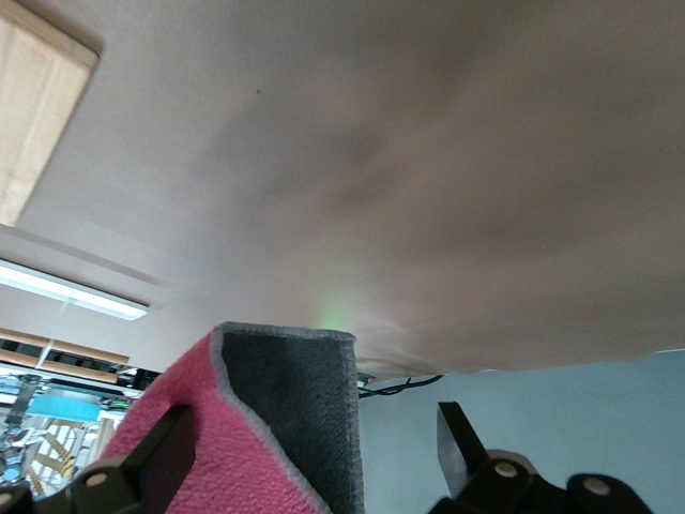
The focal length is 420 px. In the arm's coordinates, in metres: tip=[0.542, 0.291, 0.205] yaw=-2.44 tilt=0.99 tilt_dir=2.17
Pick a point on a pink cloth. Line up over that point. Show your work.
Pink cloth: at (241, 473)
Spot straight below the gripper: (372, 62)
Gap right in the picture ≈ -0.027 m
Gap up in the picture ≈ -0.012 m
Picture right, in the arm's axes = (cos(yaw), sin(yaw)) = (cos(-2.44), sin(-2.44)) = (-0.764, -0.645)
Picture up, in the arm's axes = (-sin(yaw), cos(yaw)) = (0.645, -0.764)
Move = gap right · picture right + gap up · picture up = -0.027 · (-0.764, -0.645) + (-0.012) · (0.645, -0.764) = (0.013, 0.027) m
New position = tip + move = (0.542, 0.291) + (0.013, 0.027) = (0.555, 0.318) m
Distance to move = √(0.013² + 0.027²) = 0.030 m
Already lined up (within 0.02 m)? 0.030 ≥ 0.02, so no
